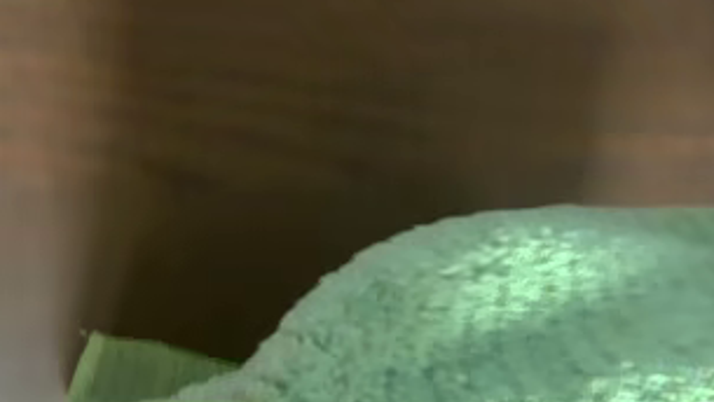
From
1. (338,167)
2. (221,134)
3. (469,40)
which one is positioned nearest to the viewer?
(221,134)

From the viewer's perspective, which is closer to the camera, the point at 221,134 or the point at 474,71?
the point at 221,134

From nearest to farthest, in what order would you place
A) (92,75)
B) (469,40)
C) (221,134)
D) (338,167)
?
(92,75) < (221,134) < (338,167) < (469,40)

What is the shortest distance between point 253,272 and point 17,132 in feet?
0.375

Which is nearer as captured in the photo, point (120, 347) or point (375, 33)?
point (120, 347)

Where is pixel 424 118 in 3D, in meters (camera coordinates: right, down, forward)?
(0.032, -0.040, 0.371)

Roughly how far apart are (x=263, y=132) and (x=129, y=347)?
107 millimetres

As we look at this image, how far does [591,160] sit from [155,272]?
243mm

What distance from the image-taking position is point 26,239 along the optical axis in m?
0.286

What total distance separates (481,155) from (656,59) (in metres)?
0.135

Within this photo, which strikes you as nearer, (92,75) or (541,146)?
(92,75)

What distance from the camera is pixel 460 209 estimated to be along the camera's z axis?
1.252ft

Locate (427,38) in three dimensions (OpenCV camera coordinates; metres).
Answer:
(0.033, -0.079, 0.371)

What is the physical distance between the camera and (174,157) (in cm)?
31.3

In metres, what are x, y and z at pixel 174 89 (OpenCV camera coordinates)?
(-0.077, -0.047, 0.312)

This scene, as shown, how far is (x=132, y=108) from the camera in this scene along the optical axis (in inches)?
11.97

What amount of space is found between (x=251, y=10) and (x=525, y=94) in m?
0.154

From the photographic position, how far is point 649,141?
443 millimetres

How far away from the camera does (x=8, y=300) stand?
28.4 centimetres

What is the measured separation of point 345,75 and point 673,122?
21.3 centimetres

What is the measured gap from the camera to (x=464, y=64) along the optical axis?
1.252ft

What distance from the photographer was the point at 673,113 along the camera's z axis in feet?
1.482

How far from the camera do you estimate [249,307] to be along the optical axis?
0.331m
